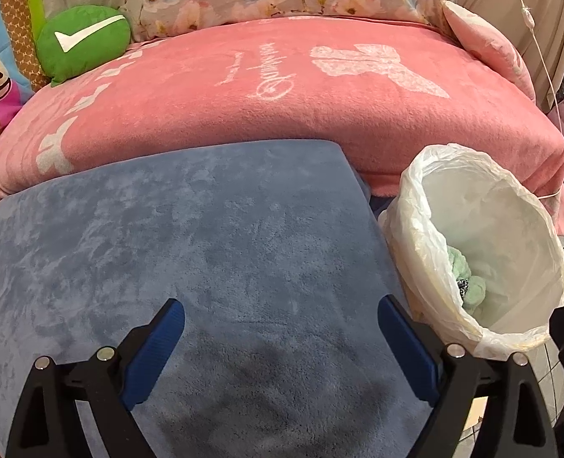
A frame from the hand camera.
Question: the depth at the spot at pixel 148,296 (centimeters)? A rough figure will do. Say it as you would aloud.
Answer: twenty centimetres

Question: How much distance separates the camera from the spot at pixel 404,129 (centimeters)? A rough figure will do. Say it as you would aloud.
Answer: thirty-two centimetres

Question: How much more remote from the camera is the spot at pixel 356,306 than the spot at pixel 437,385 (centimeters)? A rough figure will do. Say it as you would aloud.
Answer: thirteen centimetres

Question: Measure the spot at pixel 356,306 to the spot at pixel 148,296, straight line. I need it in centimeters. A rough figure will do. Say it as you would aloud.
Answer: eighteen centimetres

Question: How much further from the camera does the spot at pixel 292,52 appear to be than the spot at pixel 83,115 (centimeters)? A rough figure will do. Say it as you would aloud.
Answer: nine centimetres

